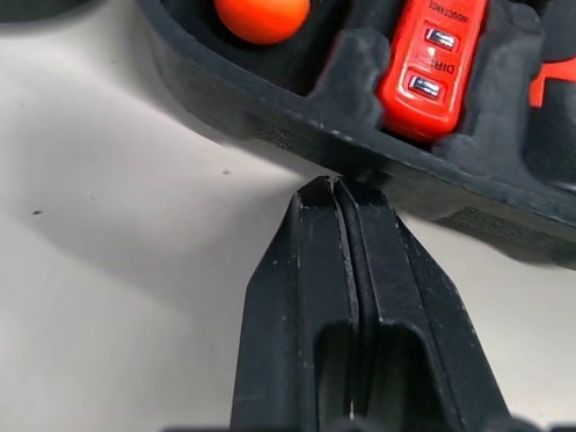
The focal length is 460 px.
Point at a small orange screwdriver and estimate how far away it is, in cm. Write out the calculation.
Position in the image: (447, 19)
Edges: (406, 2), (483, 22)
Size in pixels = sqrt((483 - 406)^2 + (22 - 2)^2) = 80 px
Physical size: about 1.7 cm
Distance from the camera = focal length * physical size / size in pixels = 460 * 1.7 / 80 = 9.8 cm
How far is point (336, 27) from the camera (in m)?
0.115
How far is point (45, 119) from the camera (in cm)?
9.7
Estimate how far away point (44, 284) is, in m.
0.086
